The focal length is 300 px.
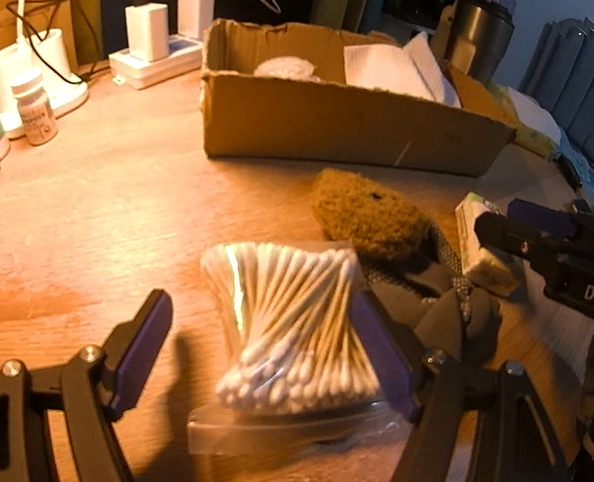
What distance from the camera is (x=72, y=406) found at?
0.047 meters

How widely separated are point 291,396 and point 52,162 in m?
0.224

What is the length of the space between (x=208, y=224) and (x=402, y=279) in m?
0.112

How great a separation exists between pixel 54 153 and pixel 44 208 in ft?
0.204

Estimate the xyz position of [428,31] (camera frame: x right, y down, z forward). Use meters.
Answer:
(0.577, -0.832, 0.912)

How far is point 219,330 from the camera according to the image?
129mm

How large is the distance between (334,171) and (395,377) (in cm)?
12.3

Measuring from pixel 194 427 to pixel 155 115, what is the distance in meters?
0.232

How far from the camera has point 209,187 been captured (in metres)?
0.179

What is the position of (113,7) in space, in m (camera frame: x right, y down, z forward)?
(-0.292, -0.389, 0.308)

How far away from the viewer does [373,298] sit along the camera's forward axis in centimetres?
10.9

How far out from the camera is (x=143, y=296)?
12.9 cm

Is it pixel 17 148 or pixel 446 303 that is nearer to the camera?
pixel 446 303

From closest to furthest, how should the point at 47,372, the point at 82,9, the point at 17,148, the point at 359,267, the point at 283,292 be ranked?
the point at 47,372, the point at 283,292, the point at 359,267, the point at 17,148, the point at 82,9

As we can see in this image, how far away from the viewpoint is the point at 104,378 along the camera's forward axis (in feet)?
0.203

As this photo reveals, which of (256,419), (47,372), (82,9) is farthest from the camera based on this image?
(82,9)

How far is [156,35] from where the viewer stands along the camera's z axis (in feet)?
0.680

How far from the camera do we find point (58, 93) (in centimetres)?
19.0

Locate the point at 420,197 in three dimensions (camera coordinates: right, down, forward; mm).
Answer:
(95, -32, 213)

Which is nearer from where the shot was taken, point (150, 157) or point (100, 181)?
point (100, 181)

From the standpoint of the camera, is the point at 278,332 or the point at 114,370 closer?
the point at 114,370

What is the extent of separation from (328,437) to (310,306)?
0.186 feet

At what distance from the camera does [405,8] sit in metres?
1.184
